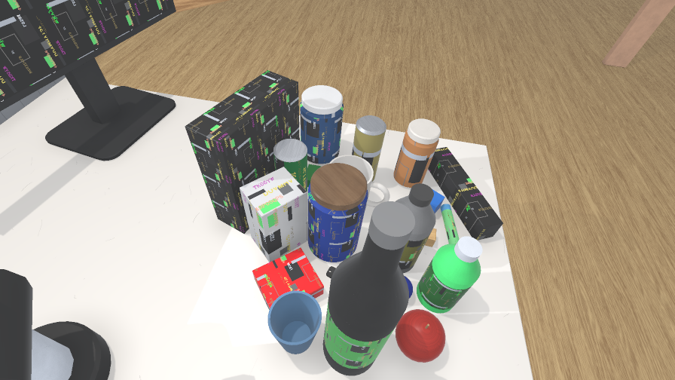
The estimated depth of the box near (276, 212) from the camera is 44.2 centimetres.
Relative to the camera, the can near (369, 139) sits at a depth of 55.7 centimetres.
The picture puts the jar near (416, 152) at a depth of 57.7 centimetres.
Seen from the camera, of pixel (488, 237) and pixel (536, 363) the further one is pixel (536, 363).
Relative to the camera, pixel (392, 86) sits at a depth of 201.0 centimetres.
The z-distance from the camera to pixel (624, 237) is 137.1 centimetres.
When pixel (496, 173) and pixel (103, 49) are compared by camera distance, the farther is pixel (496, 173).
